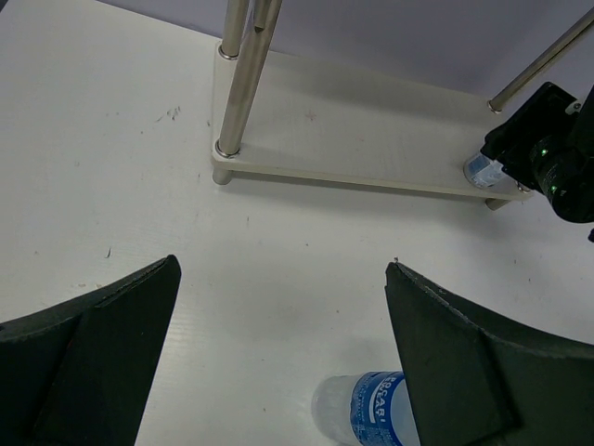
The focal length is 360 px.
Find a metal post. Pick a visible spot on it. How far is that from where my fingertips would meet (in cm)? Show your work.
Where the fingertips would meet: at (281, 268), depth ≈ 14.9 cm
Metal post: at (254, 50), depth ≈ 29.7 cm
Ahead = object depth − fingertip depth = 29.7 − 14.9 = 14.8 cm
Right of the fingertips ≈ -2.8 cm
Down from the fingertips ≈ -16.1 cm
Straight-line distance = √(ahead² + right² + down²) = √(14.8² + (-2.8)² + (-16.1)²) = 22.0 cm
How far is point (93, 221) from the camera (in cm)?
41.1
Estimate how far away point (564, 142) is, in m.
0.367
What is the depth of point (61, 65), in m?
0.479
